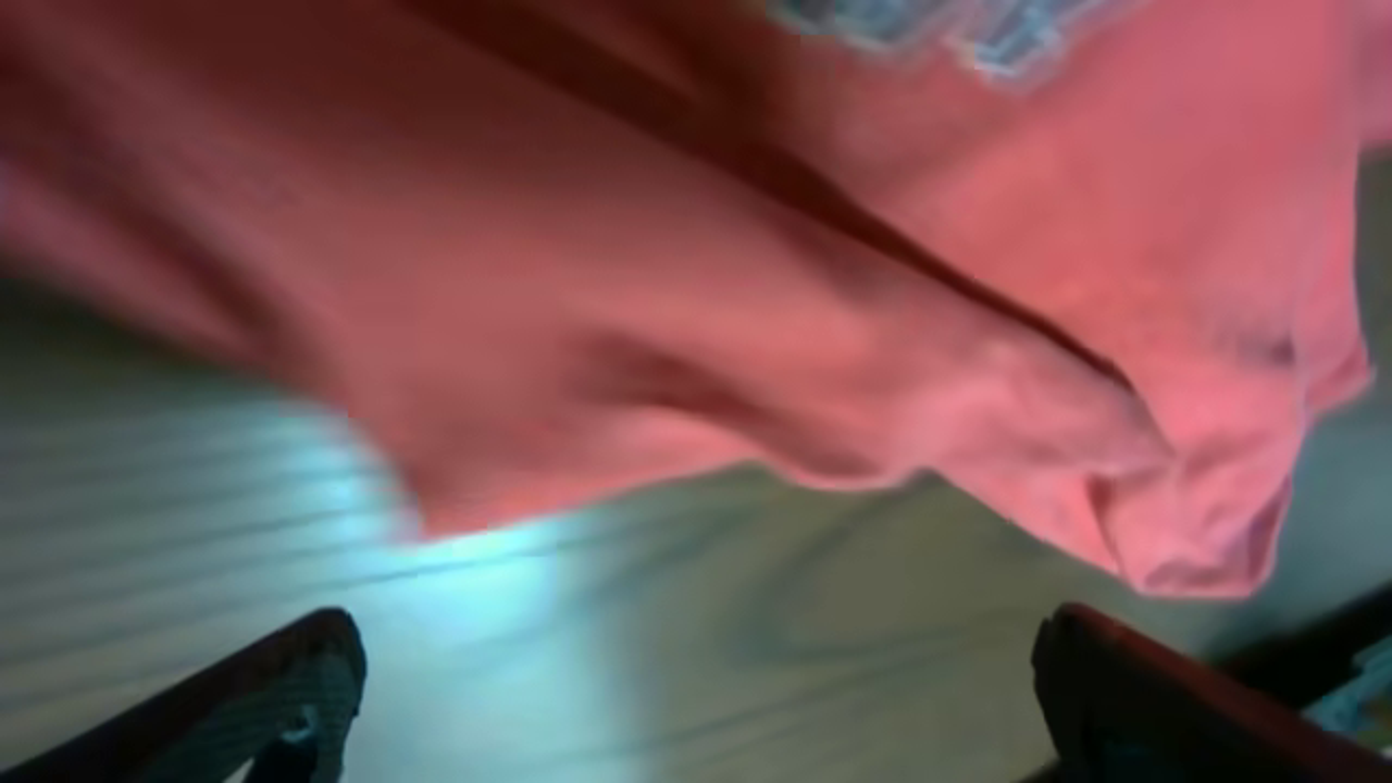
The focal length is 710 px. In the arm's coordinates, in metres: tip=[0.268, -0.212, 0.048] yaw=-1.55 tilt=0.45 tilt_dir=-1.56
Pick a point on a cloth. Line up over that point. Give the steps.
Cloth: at (636, 240)
Spot straight below the gripper: (574, 448)
Error right in the picture ≈ 0.013 m
Error up in the picture ≈ 0.041 m
Picture right, in the arm's axes = (cos(yaw), sin(yaw)) = (cos(-1.55), sin(-1.55)) = (0.021, -1.000)
Picture up, in the arm's axes = (-sin(yaw), cos(yaw)) = (1.000, 0.021)
Move = error right · picture right + error up · picture up = 0.013 · (0.021, -1.000) + 0.041 · (1.000, 0.021) = (0.041, -0.012) m
Goal = tip + move = (0.268, -0.212) + (0.041, -0.012) = (0.309, -0.224) m
Length of the move = √(0.041² + (-0.012)²) = 0.043 m
Lined up before moving (within 0.02 m)? 0.043 ≥ 0.02, so no
